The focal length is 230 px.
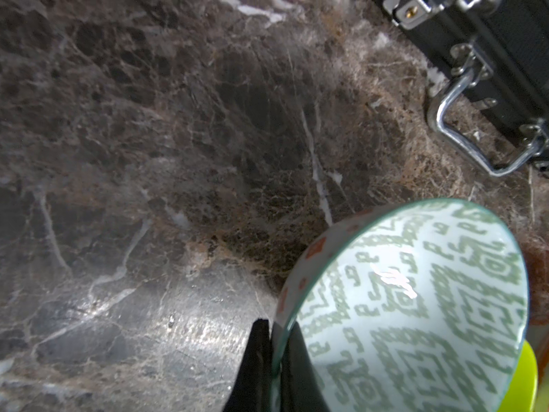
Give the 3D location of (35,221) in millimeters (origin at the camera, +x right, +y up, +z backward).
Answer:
(-106, -6, -103)

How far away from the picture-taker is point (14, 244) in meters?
0.10

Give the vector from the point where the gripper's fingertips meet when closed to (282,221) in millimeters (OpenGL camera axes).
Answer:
(4, 39, -46)

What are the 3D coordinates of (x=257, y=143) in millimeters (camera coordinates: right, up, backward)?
(-10, 34, -132)

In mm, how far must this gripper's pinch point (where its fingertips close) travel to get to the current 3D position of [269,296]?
49

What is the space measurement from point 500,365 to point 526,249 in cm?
21.6

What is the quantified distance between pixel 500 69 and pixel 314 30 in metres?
0.13

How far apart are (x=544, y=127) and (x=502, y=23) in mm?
101

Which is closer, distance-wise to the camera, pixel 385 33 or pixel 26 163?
pixel 26 163

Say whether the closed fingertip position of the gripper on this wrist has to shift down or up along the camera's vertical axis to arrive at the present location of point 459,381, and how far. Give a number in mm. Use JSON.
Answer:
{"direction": "down", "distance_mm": 26}

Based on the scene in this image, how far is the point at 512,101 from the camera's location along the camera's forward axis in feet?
0.54

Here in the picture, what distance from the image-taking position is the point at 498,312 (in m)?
0.10

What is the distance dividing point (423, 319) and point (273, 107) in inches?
5.19

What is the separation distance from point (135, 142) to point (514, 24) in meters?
0.21

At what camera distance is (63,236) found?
0.352 feet

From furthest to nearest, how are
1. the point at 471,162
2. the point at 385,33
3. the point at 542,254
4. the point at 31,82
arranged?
the point at 542,254 > the point at 471,162 > the point at 385,33 > the point at 31,82

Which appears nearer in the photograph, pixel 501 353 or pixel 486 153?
pixel 501 353

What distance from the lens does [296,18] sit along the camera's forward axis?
0.427ft

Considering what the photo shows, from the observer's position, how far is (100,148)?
4.25 inches

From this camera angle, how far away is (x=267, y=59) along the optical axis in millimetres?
128

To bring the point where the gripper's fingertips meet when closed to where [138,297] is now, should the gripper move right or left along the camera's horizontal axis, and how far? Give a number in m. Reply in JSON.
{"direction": "left", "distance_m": 0.071}

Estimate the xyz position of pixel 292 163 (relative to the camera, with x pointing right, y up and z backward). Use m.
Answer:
(0.011, 0.025, -0.140)

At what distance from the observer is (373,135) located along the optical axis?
157mm

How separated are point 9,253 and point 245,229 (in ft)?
0.34

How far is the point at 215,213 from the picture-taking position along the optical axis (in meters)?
0.13

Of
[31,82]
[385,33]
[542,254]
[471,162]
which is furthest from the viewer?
[542,254]

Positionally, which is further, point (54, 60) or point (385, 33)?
point (385, 33)
